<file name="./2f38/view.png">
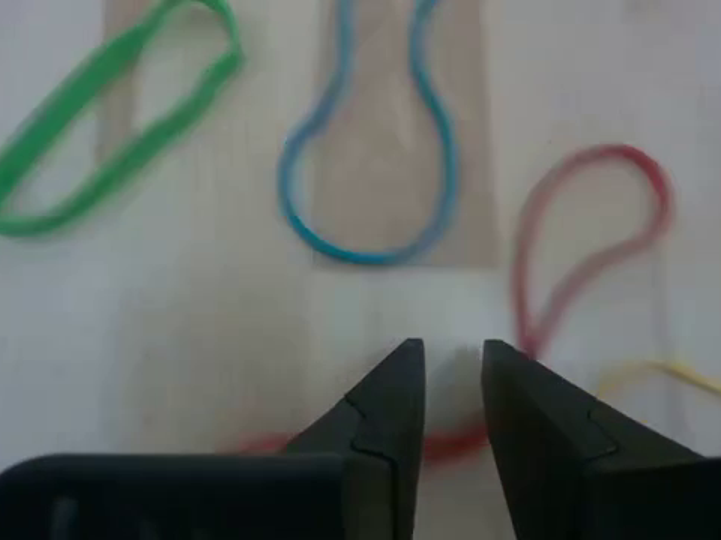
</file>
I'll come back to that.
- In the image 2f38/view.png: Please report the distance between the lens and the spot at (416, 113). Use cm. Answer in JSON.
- {"answer_cm": 12.8}
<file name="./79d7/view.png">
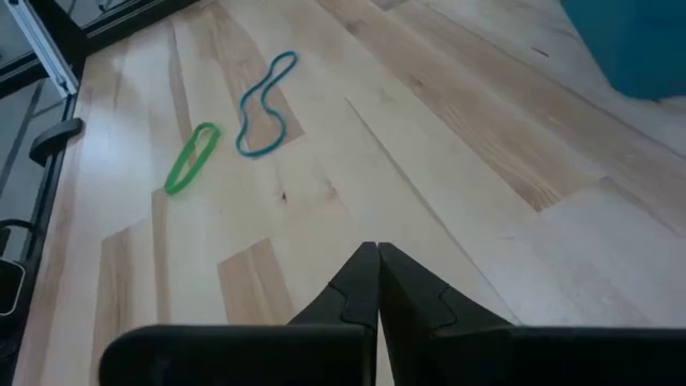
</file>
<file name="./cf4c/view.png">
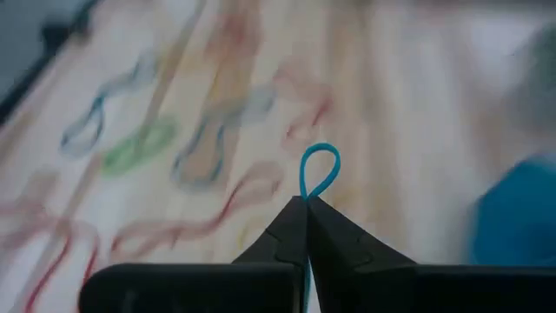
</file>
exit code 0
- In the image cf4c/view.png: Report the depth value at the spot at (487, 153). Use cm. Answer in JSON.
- {"answer_cm": 32.9}
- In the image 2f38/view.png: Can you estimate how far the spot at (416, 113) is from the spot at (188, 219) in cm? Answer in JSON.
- {"answer_cm": 6.3}
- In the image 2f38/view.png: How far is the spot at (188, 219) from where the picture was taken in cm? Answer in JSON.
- {"answer_cm": 12.0}
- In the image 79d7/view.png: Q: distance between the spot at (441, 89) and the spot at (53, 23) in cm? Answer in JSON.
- {"answer_cm": 54.2}
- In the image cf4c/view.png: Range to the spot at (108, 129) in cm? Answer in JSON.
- {"answer_cm": 29.5}
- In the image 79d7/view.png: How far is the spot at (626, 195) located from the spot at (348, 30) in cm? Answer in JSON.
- {"answer_cm": 27.8}
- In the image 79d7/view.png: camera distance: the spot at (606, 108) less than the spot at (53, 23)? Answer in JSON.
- {"answer": true}
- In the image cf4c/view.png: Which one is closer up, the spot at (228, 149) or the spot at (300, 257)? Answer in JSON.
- {"answer": "spot at (300, 257)"}
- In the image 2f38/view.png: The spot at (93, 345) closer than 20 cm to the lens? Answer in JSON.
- {"answer": true}
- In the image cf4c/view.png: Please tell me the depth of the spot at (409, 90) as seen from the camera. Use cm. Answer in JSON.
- {"answer_cm": 37.3}
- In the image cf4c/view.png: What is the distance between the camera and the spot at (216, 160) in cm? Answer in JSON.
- {"answer_cm": 28.9}
